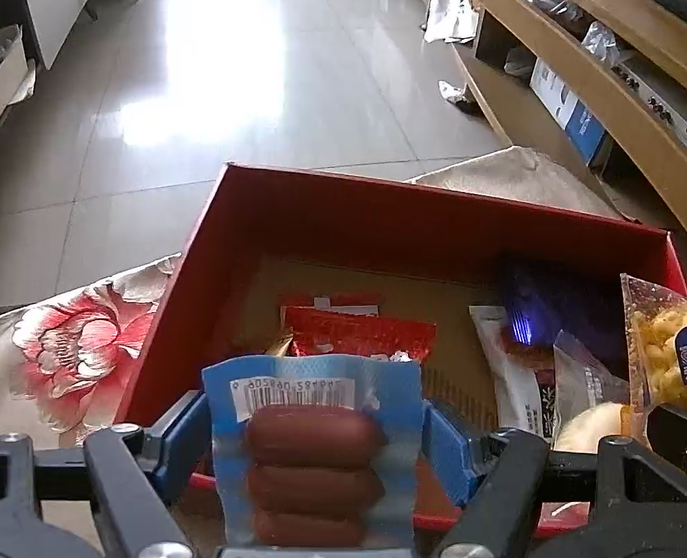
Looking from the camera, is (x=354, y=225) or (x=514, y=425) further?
(x=354, y=225)

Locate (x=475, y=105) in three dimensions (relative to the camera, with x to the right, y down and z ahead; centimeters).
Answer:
(27.7, -36.0, 100.3)

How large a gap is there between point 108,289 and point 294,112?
29.06 inches

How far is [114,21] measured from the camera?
1.275m

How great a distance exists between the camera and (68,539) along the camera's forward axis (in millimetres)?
57

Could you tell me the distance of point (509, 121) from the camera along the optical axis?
76.2 cm

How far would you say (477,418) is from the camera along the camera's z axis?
27.6cm

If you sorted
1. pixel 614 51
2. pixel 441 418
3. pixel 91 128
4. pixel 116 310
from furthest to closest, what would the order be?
pixel 91 128
pixel 614 51
pixel 116 310
pixel 441 418

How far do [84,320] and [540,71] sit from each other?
2.652ft

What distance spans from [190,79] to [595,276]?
0.998m

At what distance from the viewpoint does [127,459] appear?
0.284 ft

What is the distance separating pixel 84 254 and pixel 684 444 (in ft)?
2.500

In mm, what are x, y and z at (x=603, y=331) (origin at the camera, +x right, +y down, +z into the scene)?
(152, 30, 273)

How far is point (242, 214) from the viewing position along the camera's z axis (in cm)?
31.0

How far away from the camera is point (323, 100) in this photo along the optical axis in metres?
1.002

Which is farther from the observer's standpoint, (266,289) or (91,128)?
(91,128)

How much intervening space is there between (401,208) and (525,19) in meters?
0.537

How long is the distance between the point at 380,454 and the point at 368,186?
0.599 ft

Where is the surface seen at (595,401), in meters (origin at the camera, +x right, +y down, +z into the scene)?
(0.121, 0.058, 0.220)

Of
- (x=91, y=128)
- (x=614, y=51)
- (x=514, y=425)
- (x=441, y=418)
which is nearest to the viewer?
(x=441, y=418)

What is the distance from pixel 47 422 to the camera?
25.4 centimetres

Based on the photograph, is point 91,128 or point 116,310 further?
point 91,128

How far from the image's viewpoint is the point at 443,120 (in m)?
0.975
